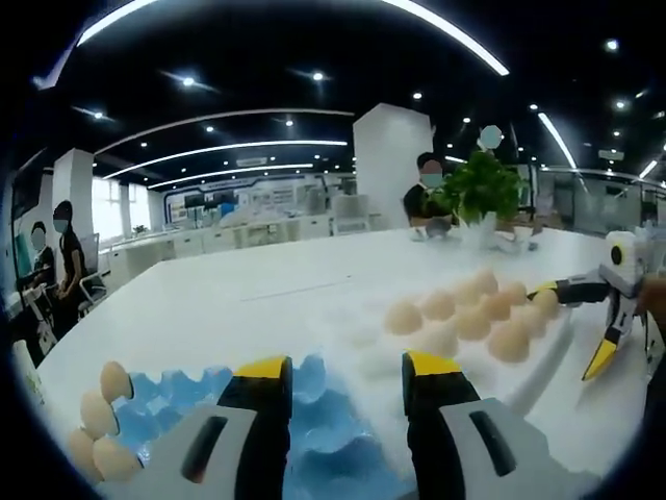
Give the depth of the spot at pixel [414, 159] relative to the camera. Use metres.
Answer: 3.18m
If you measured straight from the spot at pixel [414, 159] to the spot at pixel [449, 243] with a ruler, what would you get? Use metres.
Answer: 2.93m
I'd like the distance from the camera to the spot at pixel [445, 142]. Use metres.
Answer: 3.80m
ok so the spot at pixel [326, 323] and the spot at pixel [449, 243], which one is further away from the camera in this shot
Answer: The spot at pixel [449, 243]
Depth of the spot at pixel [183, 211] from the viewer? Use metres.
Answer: 4.45m
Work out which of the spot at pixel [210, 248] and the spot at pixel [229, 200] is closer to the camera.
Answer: The spot at pixel [210, 248]
